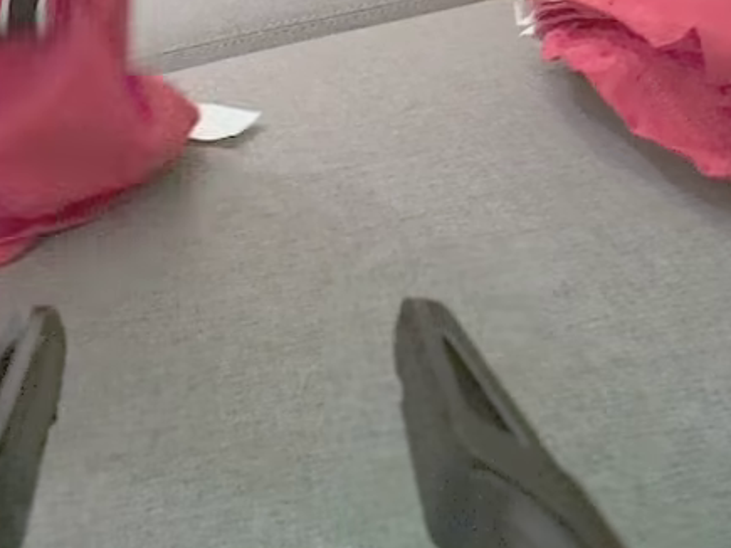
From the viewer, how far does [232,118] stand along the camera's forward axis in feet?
1.169

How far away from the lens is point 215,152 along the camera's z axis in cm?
33.2

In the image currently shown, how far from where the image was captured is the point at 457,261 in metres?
0.259

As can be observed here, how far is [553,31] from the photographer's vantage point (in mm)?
339

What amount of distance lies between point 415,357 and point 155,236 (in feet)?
0.664

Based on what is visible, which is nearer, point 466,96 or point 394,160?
point 394,160

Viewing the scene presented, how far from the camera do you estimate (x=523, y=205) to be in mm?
280

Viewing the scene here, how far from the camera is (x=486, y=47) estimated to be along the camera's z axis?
402 millimetres

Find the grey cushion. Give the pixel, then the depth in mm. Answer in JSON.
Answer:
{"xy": [652, 400], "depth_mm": 214}

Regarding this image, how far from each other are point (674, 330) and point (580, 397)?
3.5 centimetres

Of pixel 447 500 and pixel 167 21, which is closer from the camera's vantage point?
pixel 447 500

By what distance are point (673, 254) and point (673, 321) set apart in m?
0.029

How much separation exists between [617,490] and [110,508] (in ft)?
0.385

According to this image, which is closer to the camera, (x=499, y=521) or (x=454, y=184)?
(x=499, y=521)

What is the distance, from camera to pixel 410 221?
279mm

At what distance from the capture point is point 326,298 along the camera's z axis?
25.0 cm

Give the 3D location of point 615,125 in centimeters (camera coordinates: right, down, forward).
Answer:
(8.9, -5.4, 31.9)

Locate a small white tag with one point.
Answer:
(220, 125)

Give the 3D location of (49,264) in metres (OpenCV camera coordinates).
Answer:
(-0.110, -0.003, 0.276)
